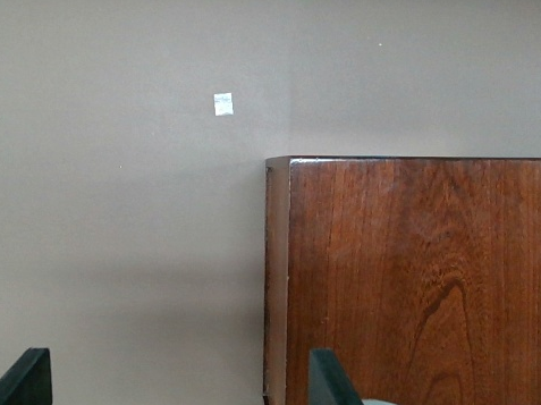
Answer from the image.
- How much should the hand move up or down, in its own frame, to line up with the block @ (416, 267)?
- down by 27 mm
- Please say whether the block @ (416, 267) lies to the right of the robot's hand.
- yes
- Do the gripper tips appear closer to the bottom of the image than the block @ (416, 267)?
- yes
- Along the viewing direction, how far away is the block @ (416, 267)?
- 406 mm
